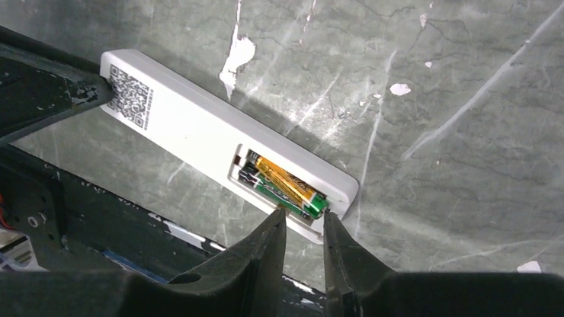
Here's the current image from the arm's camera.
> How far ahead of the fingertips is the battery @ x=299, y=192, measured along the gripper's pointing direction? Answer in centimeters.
about 1.7 centimeters
